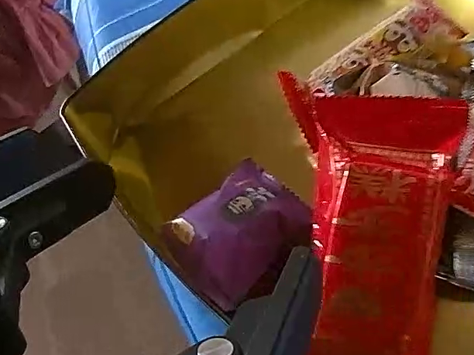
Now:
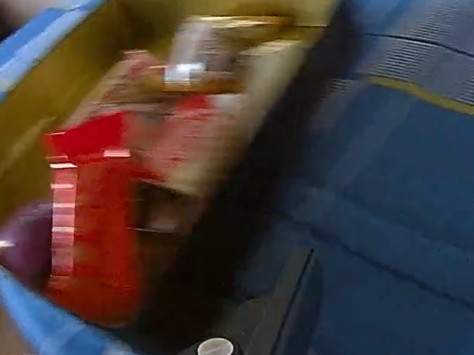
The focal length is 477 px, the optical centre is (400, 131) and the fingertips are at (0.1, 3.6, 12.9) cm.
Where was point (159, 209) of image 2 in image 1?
[459, 248]
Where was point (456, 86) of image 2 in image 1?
out of view
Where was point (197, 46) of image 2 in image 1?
out of view
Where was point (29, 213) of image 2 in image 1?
[240, 192]
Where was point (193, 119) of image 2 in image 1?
out of view
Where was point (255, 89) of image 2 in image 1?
out of view
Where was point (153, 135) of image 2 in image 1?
[463, 136]
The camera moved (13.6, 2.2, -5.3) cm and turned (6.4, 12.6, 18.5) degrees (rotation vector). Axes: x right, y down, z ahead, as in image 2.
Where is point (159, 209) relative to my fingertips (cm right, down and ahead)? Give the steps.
In image 1: (459, 248)
Lens distortion: too large to triangulate
Estimated depth ≈ 23.8 cm
Right of the camera ≈ -13.4 cm
Down from the camera ≈ 4.3 cm
From the fingertips = (right, down, depth) - fingertips = (-13.4, 4.3, 23.8) - (0.1, 3.6, 12.9) = (-13.5, 0.7, 10.9) cm
If I closed now, would that point be between the fingertips? no
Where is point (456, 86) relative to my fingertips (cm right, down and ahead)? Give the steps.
In image 1: out of view, so can't triangulate
Estimated depth ≈ 28.6 cm
Right of the camera = (x - centre x) · depth / focal length = (456 - 400) · 28.6 / 477 = 3.4 cm
Down from the camera = (y - centre y) · depth / focal length = (86 - 131) · 28.6 / 477 = -2.7 cm
From the fingertips = (right, down, depth) - fingertips = (3.4, -2.7, 28.6) - (0.1, 3.6, 12.9) = (3.3, -6.3, 15.7) cm
If I closed now, would that point be between the fingertips? no
